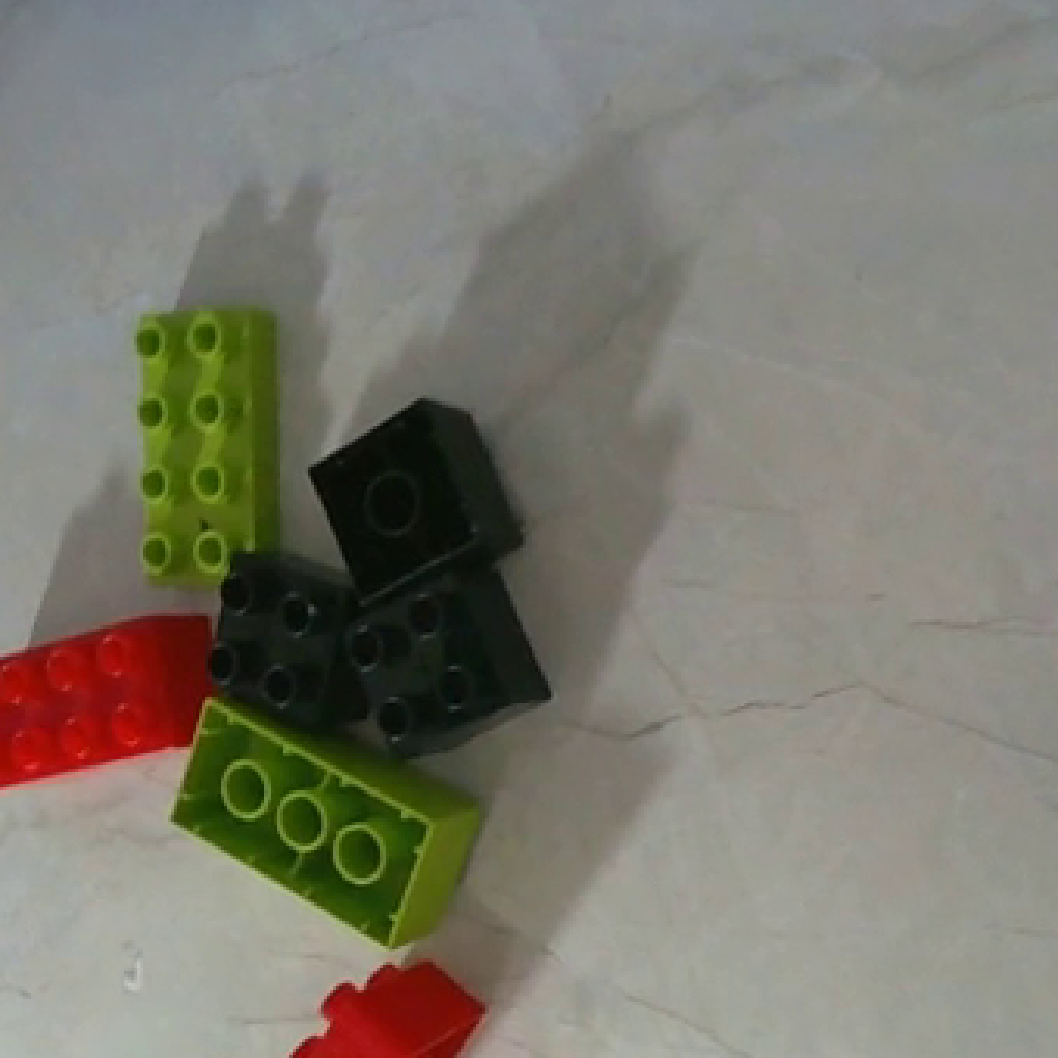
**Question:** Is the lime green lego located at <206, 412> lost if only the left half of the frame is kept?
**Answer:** No.

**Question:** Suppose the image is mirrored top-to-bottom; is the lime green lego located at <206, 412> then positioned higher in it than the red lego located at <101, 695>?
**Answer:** No.

